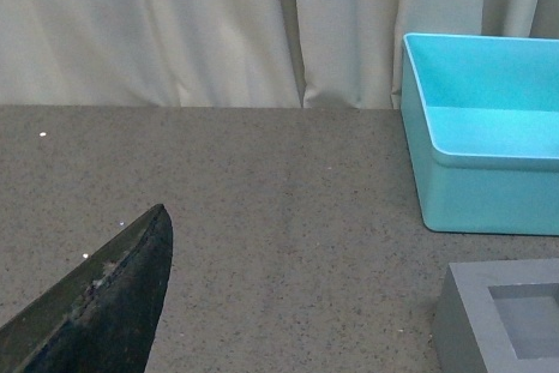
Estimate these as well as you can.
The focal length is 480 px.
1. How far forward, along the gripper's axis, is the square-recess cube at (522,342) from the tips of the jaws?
0.107 m
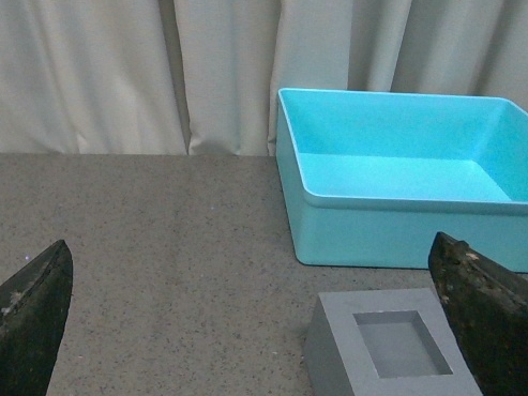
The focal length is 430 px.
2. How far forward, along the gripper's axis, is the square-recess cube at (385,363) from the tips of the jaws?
0.107 m
